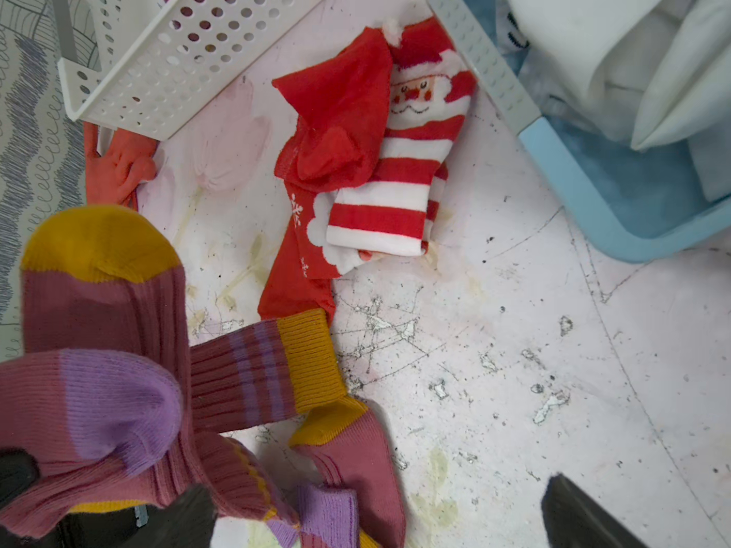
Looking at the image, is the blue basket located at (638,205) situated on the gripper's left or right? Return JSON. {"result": "right"}
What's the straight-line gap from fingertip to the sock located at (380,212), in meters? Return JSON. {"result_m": 0.169}
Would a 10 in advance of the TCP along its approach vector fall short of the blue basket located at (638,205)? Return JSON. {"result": false}
